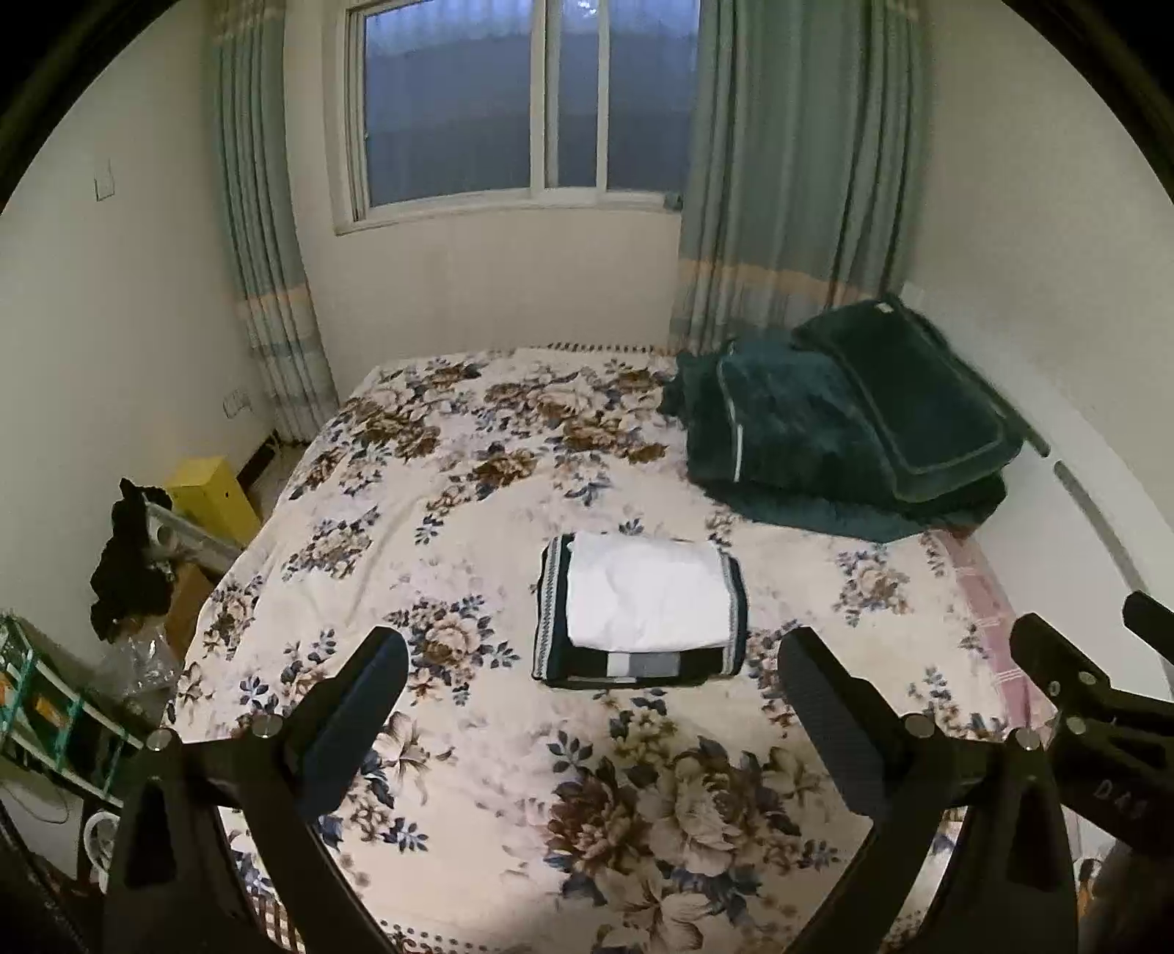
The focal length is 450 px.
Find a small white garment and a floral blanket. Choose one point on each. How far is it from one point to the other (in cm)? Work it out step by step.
Small white garment: at (637, 594), depth ≈ 60.9 cm
Floral blanket: at (511, 813), depth ≈ 50.6 cm
Difference across the image ≈ 35.1 cm
Depth difference = 60.9 − 50.6 = 10.3 cm
Distance = √(difference across the image² + depth difference²) = √(35.1² + 10.3²) = 36.6 cm
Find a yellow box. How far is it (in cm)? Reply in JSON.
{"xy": [221, 505], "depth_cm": 125.9}
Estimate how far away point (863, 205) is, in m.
1.181
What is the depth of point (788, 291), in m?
1.490
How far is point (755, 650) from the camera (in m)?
0.723
